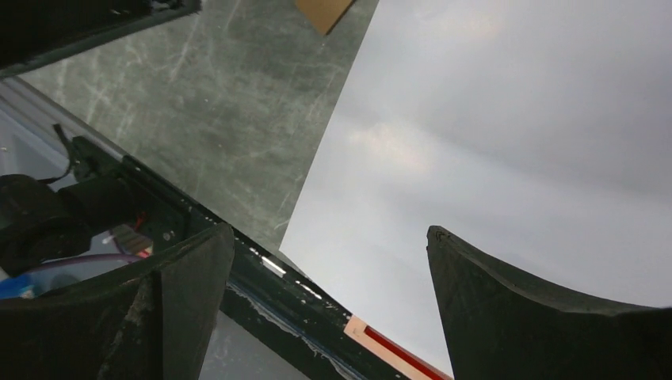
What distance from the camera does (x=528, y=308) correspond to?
68 mm

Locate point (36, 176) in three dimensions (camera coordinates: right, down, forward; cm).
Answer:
(-47.3, -1.9, 52.7)

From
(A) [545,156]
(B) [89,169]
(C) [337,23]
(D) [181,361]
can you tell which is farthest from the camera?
(B) [89,169]

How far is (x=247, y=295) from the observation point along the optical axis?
1.287 feet

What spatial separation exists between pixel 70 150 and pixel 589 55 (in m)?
0.546

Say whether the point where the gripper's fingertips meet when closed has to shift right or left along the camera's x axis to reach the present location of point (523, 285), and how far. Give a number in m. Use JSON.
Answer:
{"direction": "right", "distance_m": 0.049}

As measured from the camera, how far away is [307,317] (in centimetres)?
36.5

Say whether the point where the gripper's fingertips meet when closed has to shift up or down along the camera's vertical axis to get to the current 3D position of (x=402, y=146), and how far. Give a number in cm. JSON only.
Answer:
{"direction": "up", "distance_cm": 5.0}

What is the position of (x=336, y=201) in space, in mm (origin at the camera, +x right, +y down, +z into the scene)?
(-5, 11, 300)

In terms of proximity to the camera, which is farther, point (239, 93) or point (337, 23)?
point (239, 93)

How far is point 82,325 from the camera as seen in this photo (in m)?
0.063

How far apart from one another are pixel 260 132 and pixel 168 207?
16.5cm

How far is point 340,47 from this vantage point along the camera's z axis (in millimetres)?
253

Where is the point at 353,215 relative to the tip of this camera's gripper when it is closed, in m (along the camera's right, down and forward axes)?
(0.016, 0.005, 0.148)

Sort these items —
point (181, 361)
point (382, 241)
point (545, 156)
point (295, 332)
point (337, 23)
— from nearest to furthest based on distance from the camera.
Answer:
point (181, 361) → point (545, 156) → point (337, 23) → point (382, 241) → point (295, 332)

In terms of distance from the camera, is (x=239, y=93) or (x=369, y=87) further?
(x=239, y=93)

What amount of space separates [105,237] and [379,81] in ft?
1.506

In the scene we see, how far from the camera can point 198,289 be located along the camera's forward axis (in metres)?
0.112

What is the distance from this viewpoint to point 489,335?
85 millimetres

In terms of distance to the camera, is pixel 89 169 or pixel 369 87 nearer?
pixel 369 87

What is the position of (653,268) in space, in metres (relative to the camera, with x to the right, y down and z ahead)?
(0.194, 0.050, 0.212)

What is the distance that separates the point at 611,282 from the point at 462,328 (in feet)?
0.610

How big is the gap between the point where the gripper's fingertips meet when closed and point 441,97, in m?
0.138

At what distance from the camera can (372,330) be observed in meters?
0.315

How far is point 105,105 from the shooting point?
40.0cm

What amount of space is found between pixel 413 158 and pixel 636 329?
0.216 meters

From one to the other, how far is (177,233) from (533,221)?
0.365m
